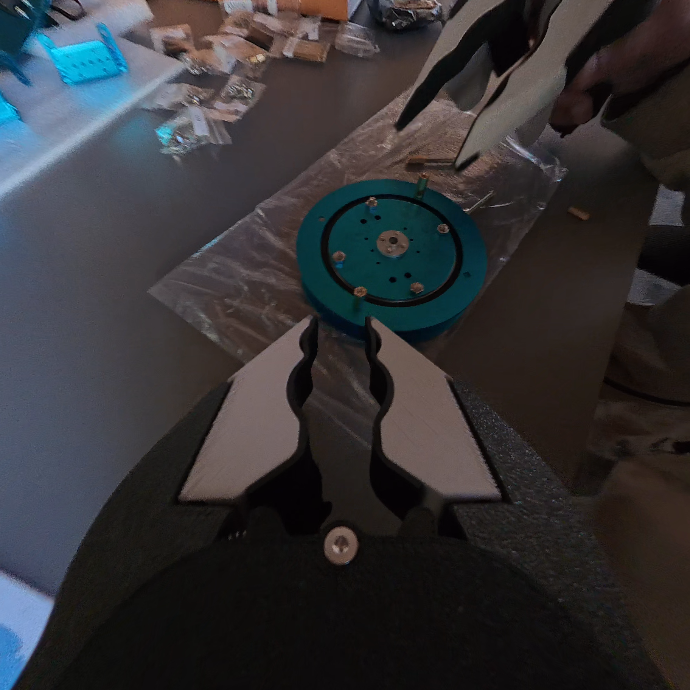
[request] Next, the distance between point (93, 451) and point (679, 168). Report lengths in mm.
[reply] 451mm
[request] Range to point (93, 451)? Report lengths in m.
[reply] 0.166m
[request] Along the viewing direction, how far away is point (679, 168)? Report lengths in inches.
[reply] 9.4in
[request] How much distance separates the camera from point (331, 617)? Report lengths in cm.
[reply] 4.3cm
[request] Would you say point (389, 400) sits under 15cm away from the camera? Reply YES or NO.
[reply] YES
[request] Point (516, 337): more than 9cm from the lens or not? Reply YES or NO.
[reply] YES
